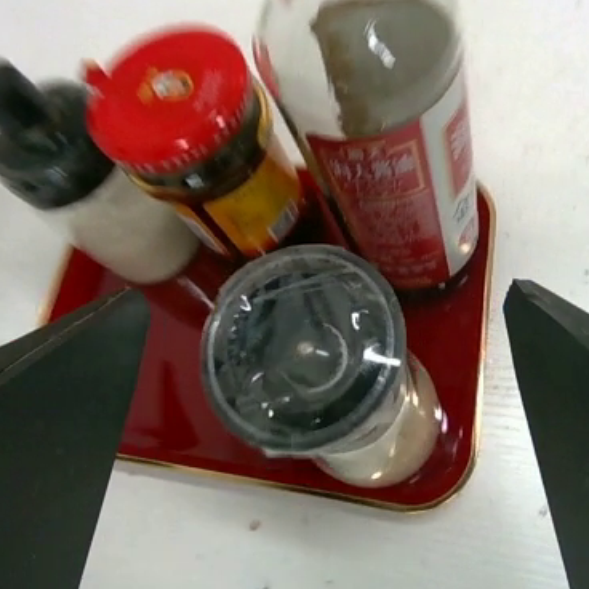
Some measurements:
sensor-to-red tray at (x=173, y=431) distance: 0.317 metres
range to the jar at (x=308, y=372) from gripper tips: 0.041 metres
fingertips → the tall bottle at (x=359, y=50): 0.071 metres
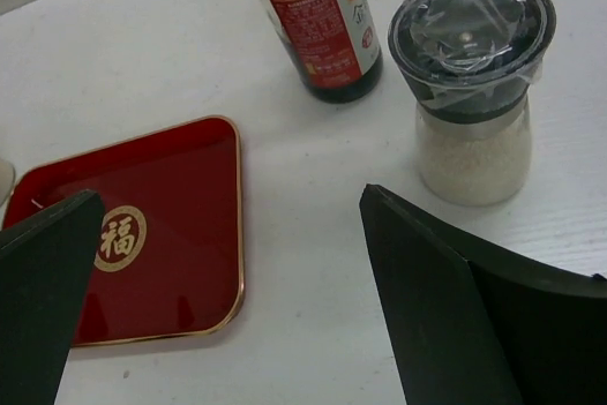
sensor-to-red tray at (x=167, y=276) distance: 0.334 metres
